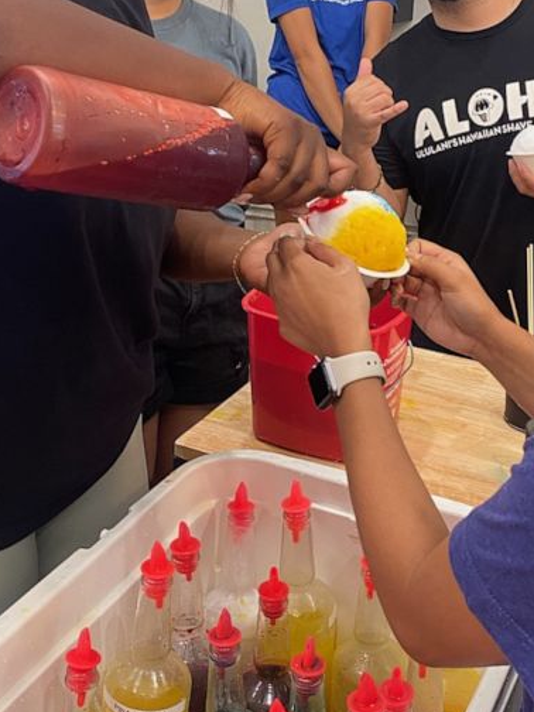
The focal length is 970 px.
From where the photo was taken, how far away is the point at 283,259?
1066mm

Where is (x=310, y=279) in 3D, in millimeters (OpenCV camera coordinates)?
(45, -82, 1023)

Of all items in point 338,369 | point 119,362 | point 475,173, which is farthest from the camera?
point 475,173

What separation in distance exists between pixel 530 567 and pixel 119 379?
63 centimetres

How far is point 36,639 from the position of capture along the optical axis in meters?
0.97

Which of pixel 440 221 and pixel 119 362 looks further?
pixel 440 221

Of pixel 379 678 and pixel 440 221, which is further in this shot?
pixel 440 221

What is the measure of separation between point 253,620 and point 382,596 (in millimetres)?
349

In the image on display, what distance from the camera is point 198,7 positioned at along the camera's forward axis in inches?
91.6

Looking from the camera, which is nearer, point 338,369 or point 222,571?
point 338,369

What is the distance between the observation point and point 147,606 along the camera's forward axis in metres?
0.95

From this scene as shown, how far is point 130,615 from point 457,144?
1481 millimetres

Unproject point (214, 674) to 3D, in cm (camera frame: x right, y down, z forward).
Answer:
(-5, 30, 99)

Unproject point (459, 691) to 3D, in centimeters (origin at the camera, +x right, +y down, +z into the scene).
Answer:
(20, 35, 109)

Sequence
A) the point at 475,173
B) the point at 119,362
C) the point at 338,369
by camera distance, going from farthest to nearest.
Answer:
the point at 475,173
the point at 119,362
the point at 338,369

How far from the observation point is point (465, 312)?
1.24 metres

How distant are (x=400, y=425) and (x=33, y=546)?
0.60 meters

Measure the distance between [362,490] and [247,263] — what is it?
0.53 meters

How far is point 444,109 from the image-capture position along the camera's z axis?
220 cm

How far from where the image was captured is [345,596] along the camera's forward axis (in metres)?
1.23

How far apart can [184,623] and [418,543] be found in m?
0.35

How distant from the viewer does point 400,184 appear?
7.75 feet

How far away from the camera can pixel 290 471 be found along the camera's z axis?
1.25 meters
